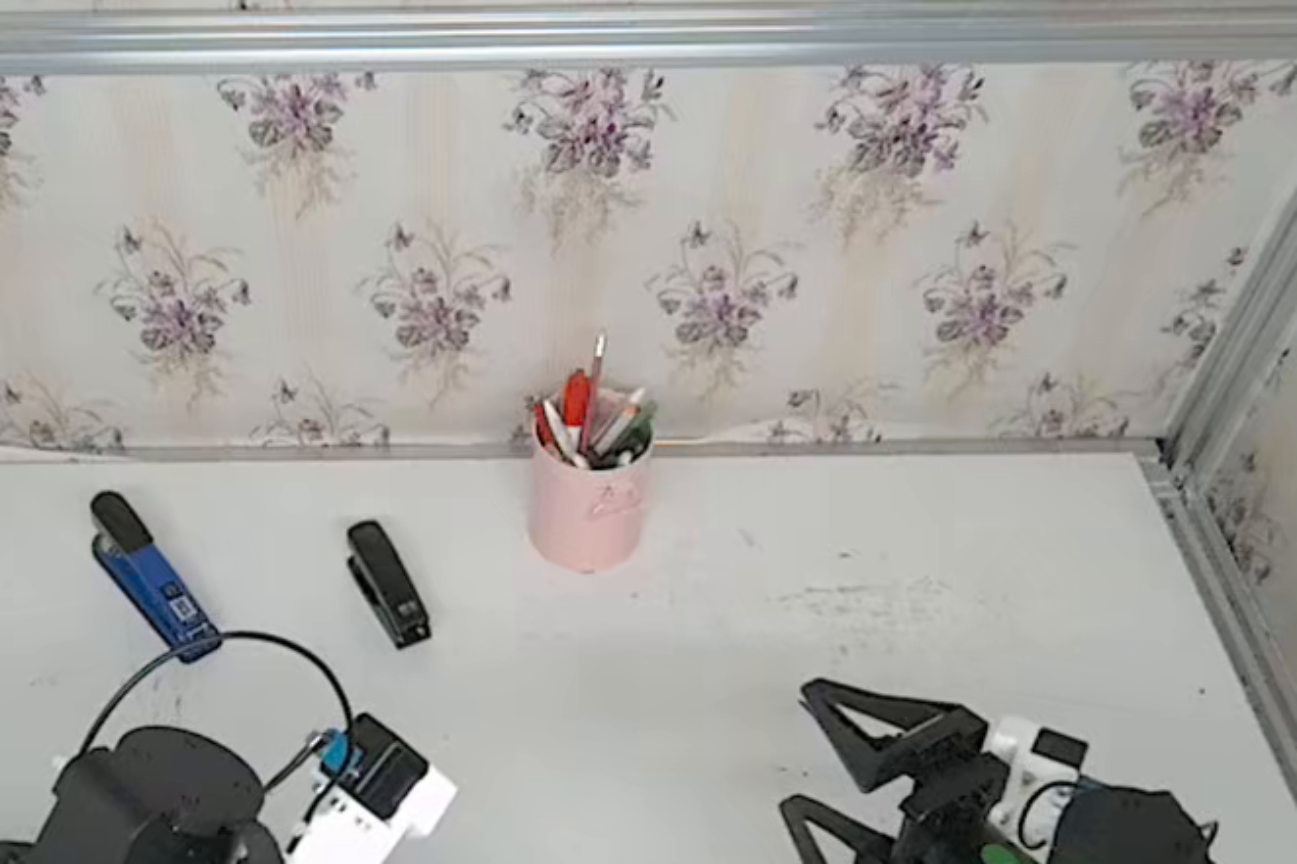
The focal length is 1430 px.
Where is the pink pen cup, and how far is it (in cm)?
(588, 490), 108.5 cm
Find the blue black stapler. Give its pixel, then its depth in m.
(145, 575), 1.101 m
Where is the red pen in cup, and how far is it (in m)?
(578, 386), 1.091 m
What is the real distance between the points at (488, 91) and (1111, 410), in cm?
63.3
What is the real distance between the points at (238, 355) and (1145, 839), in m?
0.830
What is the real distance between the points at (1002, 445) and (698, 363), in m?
0.293
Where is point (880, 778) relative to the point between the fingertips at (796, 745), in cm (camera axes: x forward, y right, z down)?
-8.9, 1.9, 0.6
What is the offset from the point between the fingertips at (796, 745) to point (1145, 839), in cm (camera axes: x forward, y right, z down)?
-18.3, 9.8, 1.8
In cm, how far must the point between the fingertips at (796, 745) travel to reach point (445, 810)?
24.7
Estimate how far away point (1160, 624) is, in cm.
113.1
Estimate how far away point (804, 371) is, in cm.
122.5
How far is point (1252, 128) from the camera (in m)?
1.044
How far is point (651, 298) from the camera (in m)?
1.167
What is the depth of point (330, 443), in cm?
126.0
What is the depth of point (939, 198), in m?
1.098
